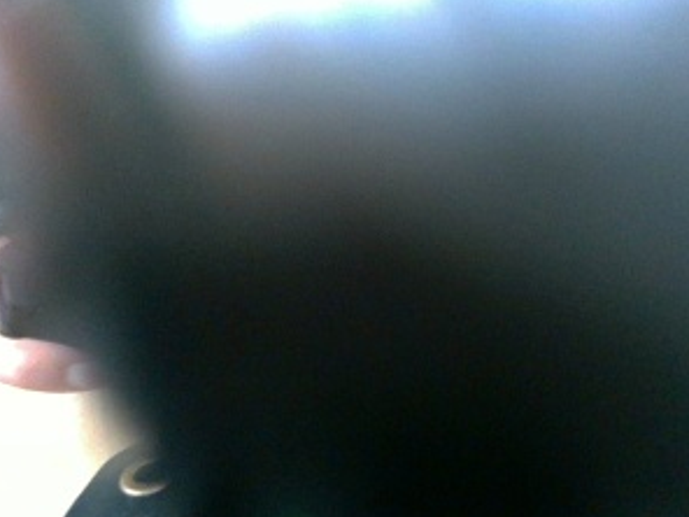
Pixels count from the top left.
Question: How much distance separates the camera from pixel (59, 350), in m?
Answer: 0.219 m

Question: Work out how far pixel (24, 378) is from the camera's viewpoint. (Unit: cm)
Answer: 21.7 cm

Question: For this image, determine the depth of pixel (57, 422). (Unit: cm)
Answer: 35.1 cm

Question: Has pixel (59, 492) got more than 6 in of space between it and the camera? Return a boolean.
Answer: True

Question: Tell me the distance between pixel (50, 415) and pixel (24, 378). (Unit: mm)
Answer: 167 mm

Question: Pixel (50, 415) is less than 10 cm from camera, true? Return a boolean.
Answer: False

